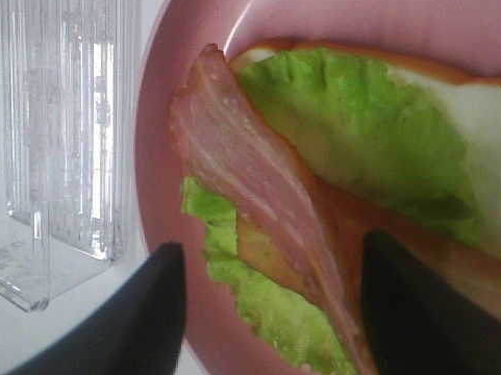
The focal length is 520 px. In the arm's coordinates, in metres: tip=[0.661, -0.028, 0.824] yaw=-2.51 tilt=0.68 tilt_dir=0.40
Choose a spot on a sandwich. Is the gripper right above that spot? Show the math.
Sandwich: at (312, 144)
Going straight down, the gripper lands at: (359, 217)
Error right in the image ≈ -0.023 m
Error up in the image ≈ 0.017 m
Image right, in the arm's axes = (cos(yaw), sin(yaw)) = (cos(-2.51), sin(-2.51)) = (-0.807, -0.590)
Image up, in the arm's axes = (-sin(yaw), cos(yaw)) = (0.590, -0.807)
Move = error right · image right + error up · image up = -0.023 · (-0.807, -0.590) + 0.017 · (0.590, -0.807) = (0.029, 0.000) m
New position = tip + move = (0.661, -0.028) + (0.029, 0.000) = (0.690, -0.028) m
Length of the move = √(0.029² + 0.000²) = 0.029 m
Lined up (within 0.02 m)? 0.029 ≥ 0.02, so no
